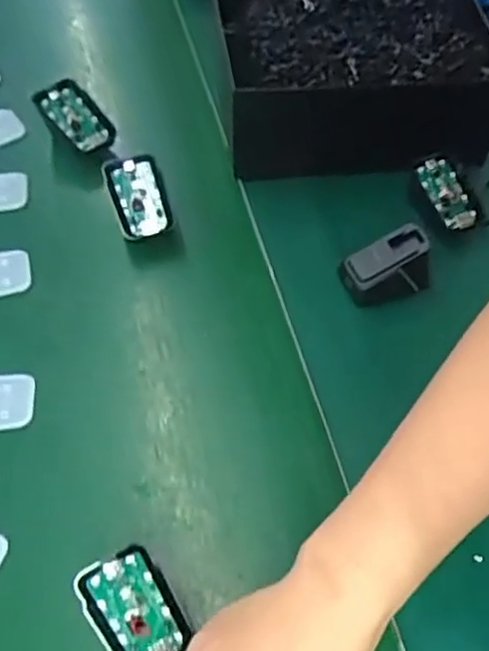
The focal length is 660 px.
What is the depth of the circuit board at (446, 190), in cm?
54.8
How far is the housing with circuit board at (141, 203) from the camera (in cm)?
52.5
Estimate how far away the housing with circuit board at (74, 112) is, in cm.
57.5
